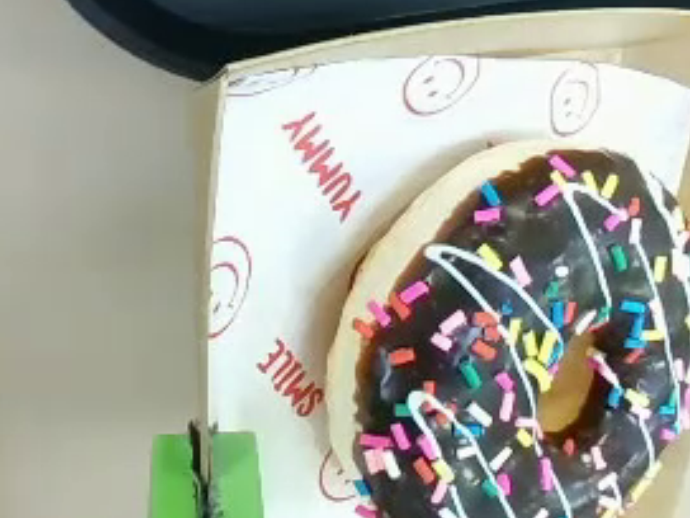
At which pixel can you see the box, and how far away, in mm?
[298,267], 153 mm

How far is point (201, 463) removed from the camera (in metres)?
0.13

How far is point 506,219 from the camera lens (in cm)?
15.8

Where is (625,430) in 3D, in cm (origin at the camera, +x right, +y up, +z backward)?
(5.6, -3.4, -17.6)

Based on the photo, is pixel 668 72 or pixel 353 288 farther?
pixel 668 72

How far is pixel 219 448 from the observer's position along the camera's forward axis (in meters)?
0.14

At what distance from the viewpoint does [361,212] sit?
15.5 centimetres

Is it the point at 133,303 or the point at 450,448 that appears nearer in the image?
the point at 450,448

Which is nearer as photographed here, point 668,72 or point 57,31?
point 668,72

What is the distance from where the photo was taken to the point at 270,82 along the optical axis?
140 mm

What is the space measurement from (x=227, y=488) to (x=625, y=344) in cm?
8.6

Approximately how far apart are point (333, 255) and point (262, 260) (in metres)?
0.01

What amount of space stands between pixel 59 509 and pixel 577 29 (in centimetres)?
28.1

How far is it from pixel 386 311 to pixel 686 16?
89 millimetres

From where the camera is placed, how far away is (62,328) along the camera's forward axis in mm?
335

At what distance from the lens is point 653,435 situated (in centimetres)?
17.9

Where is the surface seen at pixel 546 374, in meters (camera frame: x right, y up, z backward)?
(0.037, -0.021, -0.166)

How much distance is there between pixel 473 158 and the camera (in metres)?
0.16
